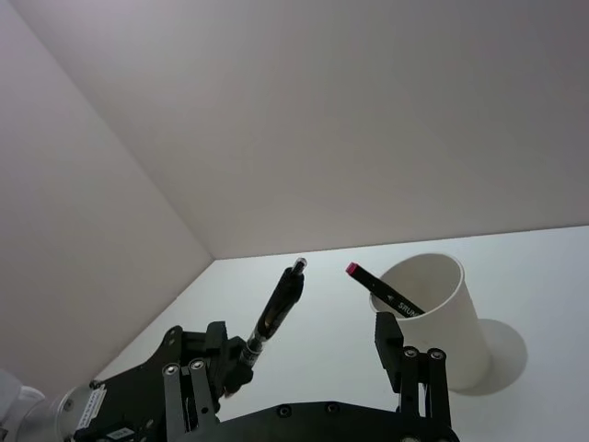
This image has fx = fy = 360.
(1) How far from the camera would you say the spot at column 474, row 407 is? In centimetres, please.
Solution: approximately 33.9 centimetres
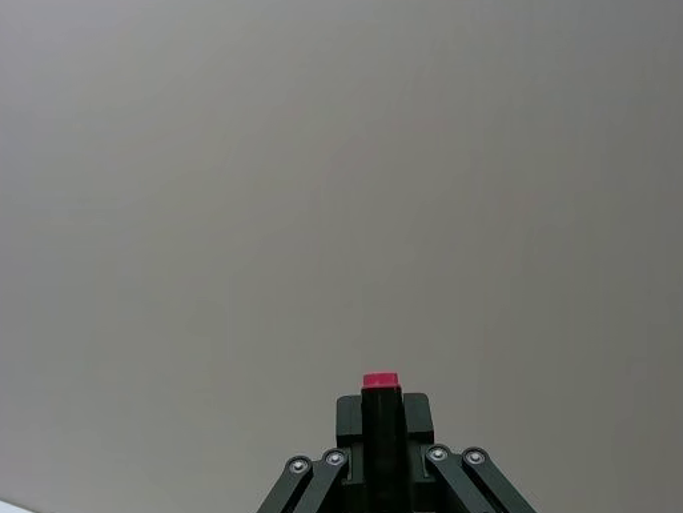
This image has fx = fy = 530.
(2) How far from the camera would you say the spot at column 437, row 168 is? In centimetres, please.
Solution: approximately 32.1 centimetres
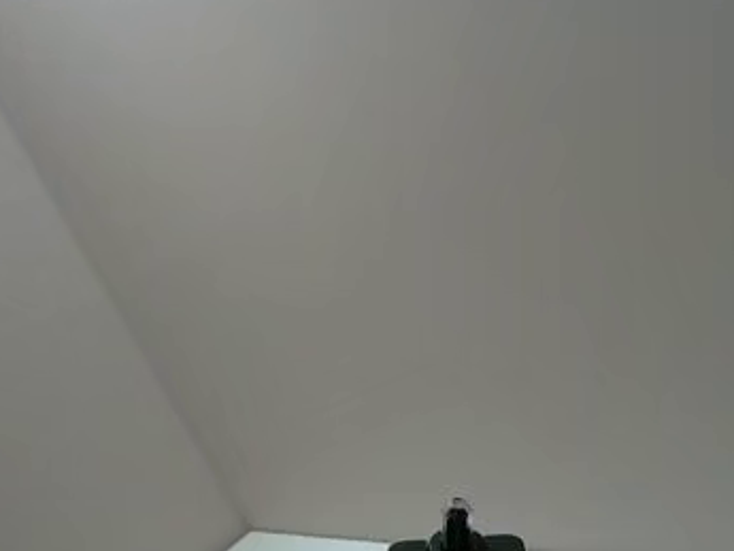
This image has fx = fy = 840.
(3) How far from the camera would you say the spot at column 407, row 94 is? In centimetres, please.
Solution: approximately 54.0 centimetres
